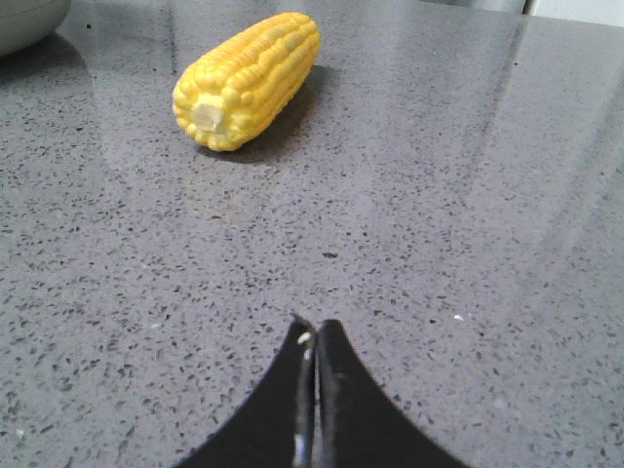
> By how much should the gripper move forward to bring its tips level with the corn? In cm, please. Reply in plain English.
Approx. 13.9 centimeters.
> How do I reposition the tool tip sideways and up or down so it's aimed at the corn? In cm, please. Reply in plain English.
Jog 4.0 centimeters to the left and 4.9 centimeters up.
